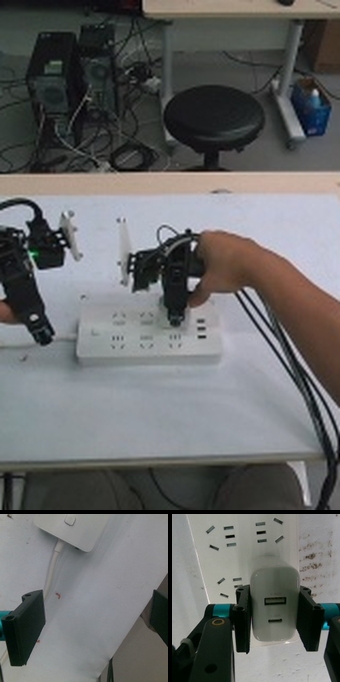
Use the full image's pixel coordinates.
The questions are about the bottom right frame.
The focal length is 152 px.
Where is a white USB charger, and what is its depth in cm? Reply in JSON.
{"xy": [275, 608], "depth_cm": 9.6}
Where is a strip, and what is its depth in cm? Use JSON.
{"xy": [224, 552], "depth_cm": 12.6}
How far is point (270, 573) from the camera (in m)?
0.089
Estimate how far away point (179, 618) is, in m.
0.177
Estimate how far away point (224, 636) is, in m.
0.065
